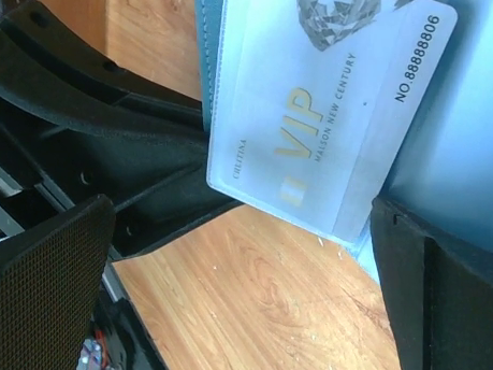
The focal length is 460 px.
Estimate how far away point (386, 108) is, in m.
0.126
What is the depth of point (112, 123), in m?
0.164
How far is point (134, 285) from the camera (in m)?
0.396
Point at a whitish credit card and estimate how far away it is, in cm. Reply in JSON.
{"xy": [336, 43], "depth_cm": 12.4}
